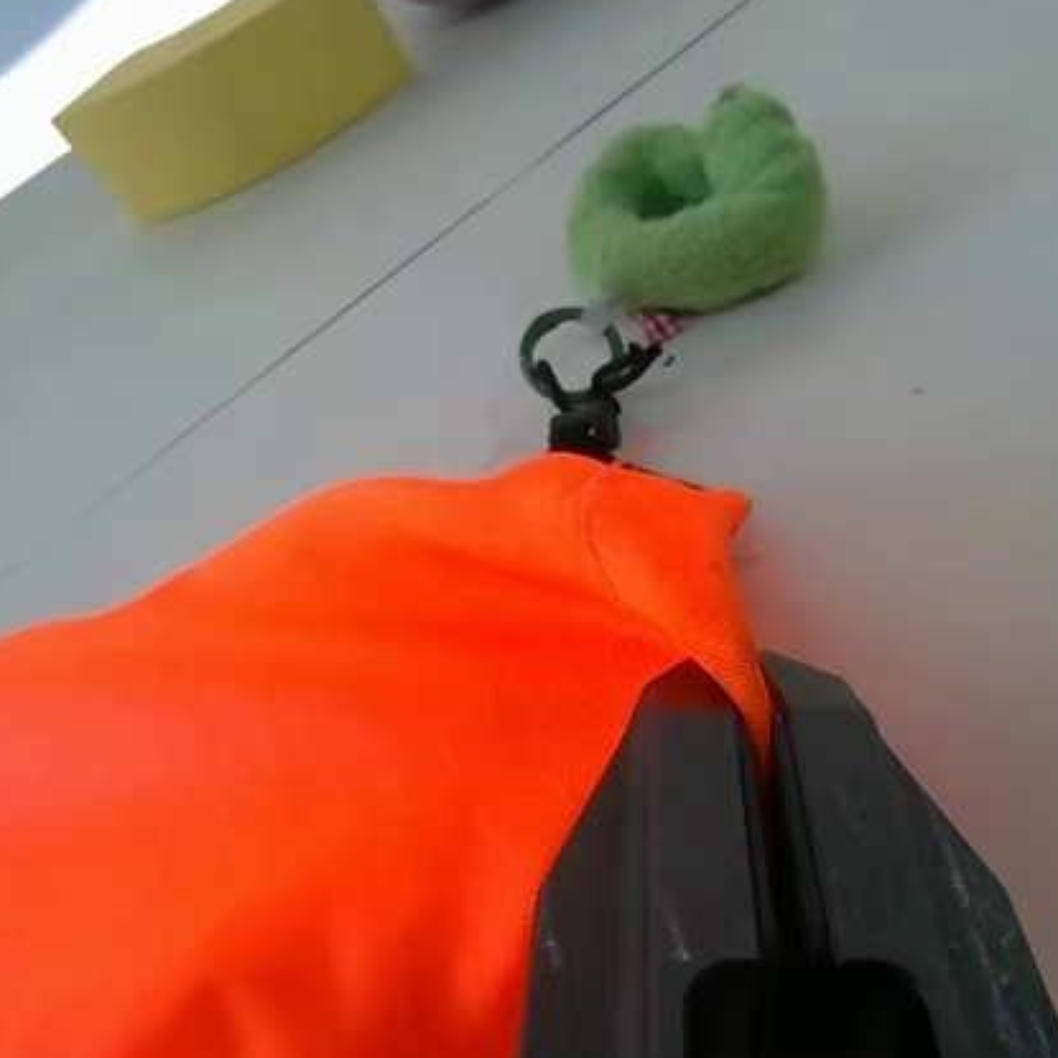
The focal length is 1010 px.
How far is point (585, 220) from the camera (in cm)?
23.0
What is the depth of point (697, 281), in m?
0.217
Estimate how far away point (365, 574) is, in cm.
15.2
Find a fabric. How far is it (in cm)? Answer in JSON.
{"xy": [689, 220], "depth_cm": 21.1}
